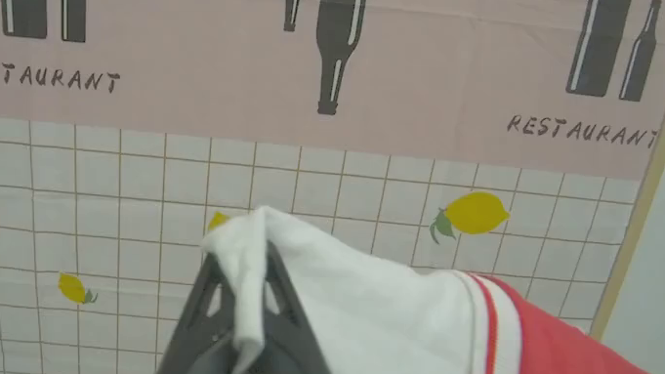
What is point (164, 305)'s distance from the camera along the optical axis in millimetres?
542

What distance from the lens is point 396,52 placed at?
0.526m

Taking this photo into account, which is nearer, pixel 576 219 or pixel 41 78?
pixel 41 78

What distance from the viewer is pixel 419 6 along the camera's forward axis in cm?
52.0

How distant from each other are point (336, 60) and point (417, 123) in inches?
4.41

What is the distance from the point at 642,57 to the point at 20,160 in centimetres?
67.6

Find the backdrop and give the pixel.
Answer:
(187, 15)

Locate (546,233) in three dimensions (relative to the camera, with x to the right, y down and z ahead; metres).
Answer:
(0.242, 0.055, 0.612)

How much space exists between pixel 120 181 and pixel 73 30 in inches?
6.36

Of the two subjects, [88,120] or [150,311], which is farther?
[150,311]

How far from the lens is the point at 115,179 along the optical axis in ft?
1.615

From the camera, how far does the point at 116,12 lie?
455 millimetres

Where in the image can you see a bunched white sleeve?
[381,346]

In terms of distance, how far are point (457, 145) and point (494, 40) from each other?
110 millimetres

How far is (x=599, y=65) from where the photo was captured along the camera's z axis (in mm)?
576

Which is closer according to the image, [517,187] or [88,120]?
[88,120]

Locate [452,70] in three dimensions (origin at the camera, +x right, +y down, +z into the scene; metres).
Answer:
(0.120, -0.120, 0.543)

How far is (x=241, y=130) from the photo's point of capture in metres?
0.510

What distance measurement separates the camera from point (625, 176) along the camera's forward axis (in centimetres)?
61.3
